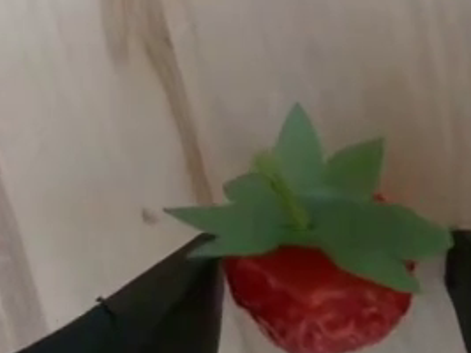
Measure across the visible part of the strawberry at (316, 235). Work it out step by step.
Real span ≈ 3.8 cm
Edge pixels: (255, 159), (392, 329)
Apparent span = √((392 − 255)² + (329 − 159)²) = 218 px
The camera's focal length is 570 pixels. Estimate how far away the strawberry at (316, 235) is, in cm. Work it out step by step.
Distance from the camera = focal length × real span ÷ apparent span = 570 × 3.8 ÷ 218 = 9.9 cm
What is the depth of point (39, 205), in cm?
12.2
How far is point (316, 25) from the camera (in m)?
0.103
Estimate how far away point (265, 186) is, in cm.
10.2
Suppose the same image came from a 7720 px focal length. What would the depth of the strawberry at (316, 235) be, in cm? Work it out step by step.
Distance from the camera = focal length × real span ÷ apparent span = 7720 × 3.8 ÷ 218 = 134.6 cm
